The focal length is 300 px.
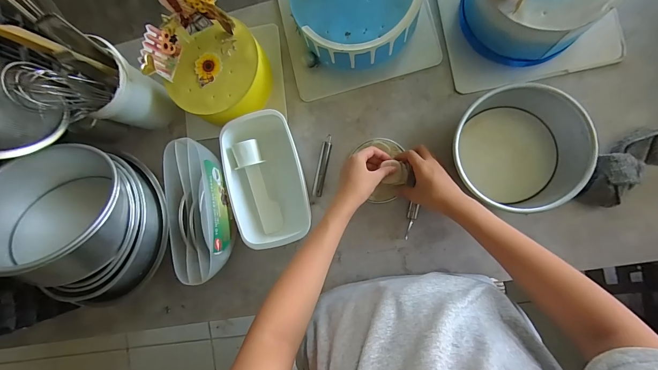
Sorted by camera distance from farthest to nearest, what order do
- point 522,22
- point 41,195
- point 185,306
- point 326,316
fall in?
1. point 185,306
2. point 41,195
3. point 522,22
4. point 326,316

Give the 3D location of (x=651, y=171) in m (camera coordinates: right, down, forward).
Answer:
(0.506, -0.021, 0.467)

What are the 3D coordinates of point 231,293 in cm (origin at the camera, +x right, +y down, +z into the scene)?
(-19.2, 21.2, 58.6)

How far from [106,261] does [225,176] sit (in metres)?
0.212

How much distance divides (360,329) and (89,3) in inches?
75.84

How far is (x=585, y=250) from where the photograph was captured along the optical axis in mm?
480

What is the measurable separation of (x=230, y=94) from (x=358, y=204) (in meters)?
0.290

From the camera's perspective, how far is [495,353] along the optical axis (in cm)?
25.1

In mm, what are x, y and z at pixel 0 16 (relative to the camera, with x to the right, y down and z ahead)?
(-611, -314, 555)

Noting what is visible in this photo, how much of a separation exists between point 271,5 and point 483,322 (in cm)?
64.8

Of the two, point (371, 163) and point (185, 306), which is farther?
point (185, 306)

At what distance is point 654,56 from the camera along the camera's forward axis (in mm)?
494

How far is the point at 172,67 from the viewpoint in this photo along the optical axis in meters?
0.519

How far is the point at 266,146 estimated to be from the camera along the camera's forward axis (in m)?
0.536

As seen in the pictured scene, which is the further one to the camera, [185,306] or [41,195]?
[185,306]

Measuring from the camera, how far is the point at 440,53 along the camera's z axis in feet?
1.754

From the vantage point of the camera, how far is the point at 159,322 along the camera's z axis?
586mm

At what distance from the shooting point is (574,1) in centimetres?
41.3

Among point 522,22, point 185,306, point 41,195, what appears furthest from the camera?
point 185,306

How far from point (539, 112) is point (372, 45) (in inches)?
11.06

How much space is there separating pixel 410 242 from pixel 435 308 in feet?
0.752

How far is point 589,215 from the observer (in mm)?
483

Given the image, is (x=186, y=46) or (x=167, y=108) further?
(x=167, y=108)
